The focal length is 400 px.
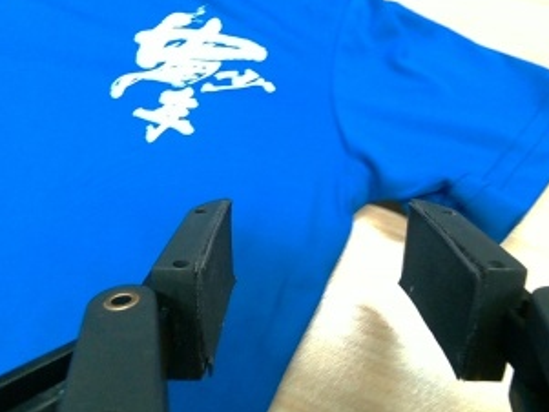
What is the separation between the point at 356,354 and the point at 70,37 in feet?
0.64

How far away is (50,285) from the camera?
12.6 centimetres

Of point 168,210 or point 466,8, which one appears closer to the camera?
point 168,210

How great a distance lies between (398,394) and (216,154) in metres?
0.10

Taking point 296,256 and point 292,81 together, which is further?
point 292,81

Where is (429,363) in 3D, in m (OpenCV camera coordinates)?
(0.045, 0.046, 0.114)

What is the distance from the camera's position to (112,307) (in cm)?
6.5

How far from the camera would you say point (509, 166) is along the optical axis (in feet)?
0.49

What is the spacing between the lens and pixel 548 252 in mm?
130

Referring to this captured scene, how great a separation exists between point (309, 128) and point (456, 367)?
0.11 m

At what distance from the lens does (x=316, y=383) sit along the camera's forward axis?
0.366ft

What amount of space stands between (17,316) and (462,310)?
0.403 feet

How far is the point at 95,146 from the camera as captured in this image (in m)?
0.16

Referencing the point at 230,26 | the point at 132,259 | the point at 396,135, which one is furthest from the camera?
the point at 230,26

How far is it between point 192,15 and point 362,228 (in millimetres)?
147

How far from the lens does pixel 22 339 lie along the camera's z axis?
0.12m

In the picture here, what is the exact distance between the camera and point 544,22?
210 millimetres

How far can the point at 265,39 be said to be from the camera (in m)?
0.20

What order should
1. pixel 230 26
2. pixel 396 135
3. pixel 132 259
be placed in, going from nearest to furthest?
pixel 132 259 < pixel 396 135 < pixel 230 26

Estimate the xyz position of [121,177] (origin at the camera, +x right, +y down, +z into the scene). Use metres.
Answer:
(-0.057, -0.011, 0.148)

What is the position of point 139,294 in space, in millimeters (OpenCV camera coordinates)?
(-23, 15, 68)

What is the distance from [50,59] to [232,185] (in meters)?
0.12

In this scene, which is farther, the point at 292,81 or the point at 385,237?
the point at 292,81
